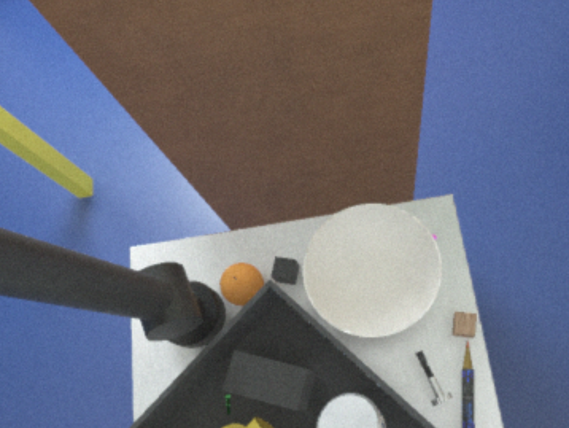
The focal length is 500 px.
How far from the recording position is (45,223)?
195.4 centimetres

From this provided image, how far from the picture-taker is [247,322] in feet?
2.279

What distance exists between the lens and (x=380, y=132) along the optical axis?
1.074 metres

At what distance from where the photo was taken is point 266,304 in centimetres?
70.8

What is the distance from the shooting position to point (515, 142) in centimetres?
169.6

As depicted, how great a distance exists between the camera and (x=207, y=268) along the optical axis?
78.6cm

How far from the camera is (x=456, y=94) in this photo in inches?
71.49

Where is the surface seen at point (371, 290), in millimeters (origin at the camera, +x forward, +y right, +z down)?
(714, 128, 113)

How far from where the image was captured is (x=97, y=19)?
76.9cm

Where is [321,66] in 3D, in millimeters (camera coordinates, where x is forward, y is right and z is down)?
(877, 68, -246)

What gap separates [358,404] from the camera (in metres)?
0.598
